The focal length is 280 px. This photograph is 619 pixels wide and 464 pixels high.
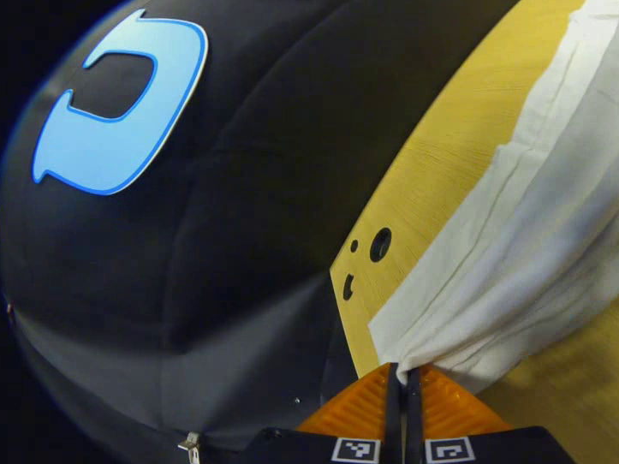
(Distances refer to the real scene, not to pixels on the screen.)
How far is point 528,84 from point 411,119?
25.3 cm

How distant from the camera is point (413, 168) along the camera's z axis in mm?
383

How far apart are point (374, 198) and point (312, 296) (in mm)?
264

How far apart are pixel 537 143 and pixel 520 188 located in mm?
56

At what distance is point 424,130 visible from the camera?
0.41m

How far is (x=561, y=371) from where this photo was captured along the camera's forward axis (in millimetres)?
84

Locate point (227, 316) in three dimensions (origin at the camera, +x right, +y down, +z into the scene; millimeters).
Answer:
(-182, 188, 531)

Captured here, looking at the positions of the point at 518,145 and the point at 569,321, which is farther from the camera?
the point at 518,145

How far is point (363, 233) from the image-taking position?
46.3cm

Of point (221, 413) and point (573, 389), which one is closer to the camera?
point (573, 389)

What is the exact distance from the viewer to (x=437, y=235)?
0.26 meters

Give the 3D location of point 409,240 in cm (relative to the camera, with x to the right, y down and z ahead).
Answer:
(11.8, 1.2, 30.8)

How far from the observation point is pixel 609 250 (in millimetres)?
78

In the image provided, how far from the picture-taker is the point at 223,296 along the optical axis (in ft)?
1.68

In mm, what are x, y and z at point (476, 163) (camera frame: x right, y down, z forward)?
(171, -87, 243)

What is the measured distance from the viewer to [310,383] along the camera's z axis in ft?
1.58

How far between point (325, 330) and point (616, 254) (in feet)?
1.76

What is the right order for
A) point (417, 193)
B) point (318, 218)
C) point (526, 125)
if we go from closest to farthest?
point (526, 125), point (417, 193), point (318, 218)

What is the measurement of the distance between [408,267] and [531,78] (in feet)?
1.02

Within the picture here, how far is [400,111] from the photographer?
0.43 metres

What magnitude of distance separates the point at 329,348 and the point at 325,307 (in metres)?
0.10

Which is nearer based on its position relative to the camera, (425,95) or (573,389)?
(573,389)

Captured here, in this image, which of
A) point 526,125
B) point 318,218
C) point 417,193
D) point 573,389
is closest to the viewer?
point 573,389
